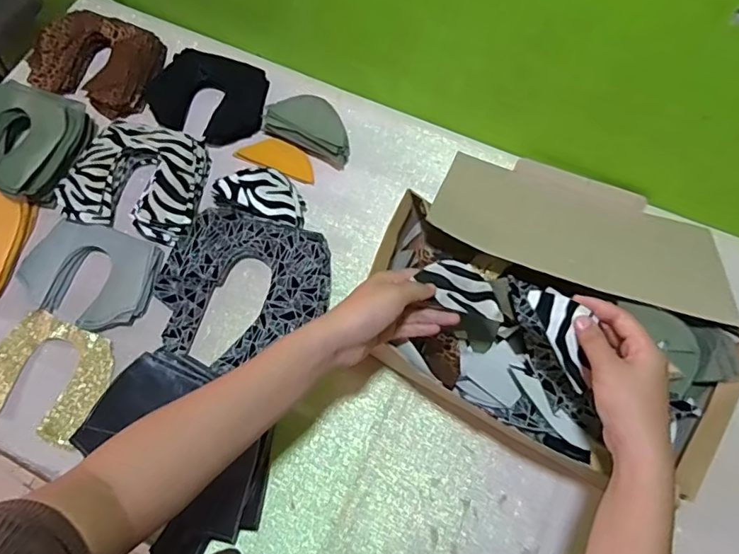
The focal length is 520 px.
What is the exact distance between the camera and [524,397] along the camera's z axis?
0.529m

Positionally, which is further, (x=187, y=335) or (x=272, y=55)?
(x=272, y=55)

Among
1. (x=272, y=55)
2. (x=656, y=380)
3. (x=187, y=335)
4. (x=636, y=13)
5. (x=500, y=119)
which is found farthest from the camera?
(x=272, y=55)

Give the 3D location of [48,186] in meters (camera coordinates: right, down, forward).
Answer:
(-0.398, -0.112, 0.615)

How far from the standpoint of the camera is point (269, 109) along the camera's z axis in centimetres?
68.1

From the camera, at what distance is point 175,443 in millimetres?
362

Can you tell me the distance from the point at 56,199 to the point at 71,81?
0.661 feet

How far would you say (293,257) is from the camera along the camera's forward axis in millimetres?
610

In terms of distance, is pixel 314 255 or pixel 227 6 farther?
pixel 227 6

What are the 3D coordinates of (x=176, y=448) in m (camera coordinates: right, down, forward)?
(-0.137, 0.120, 0.361)

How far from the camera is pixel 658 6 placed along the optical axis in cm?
47.0

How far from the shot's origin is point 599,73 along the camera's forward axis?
1.817ft

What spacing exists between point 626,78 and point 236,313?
0.491 metres

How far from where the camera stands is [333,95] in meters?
0.744

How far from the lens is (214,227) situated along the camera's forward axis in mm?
617

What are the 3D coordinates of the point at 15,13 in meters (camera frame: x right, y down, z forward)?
(-0.551, -0.411, 0.764)

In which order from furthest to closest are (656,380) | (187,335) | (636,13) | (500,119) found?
(500,119) → (187,335) → (636,13) → (656,380)

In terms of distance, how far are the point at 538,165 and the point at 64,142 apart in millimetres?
607

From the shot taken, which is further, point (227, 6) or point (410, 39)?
point (227, 6)

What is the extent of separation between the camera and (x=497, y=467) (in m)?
0.564

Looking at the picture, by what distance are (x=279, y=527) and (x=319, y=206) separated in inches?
14.52

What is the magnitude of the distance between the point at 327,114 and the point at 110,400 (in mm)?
419

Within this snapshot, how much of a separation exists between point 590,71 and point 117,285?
1.882 feet
